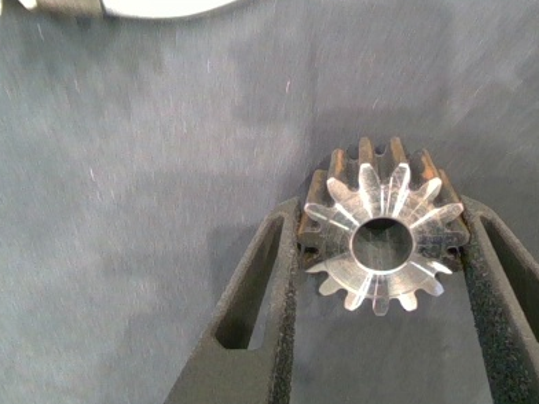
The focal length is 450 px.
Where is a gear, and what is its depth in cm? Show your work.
Pixel: (382, 231)
Opposite edges: (306, 205), (457, 248)
Span in pixels = sqrt((457 - 306)^2 + (248 - 205)^2) = 157 px
Actual span ≈ 3.9 cm
Distance = focal length * actual span / span in pixels = 450 * 3.9 / 157 = 11.2 cm
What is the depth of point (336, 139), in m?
0.133
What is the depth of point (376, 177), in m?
0.108
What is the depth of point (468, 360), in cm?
15.7
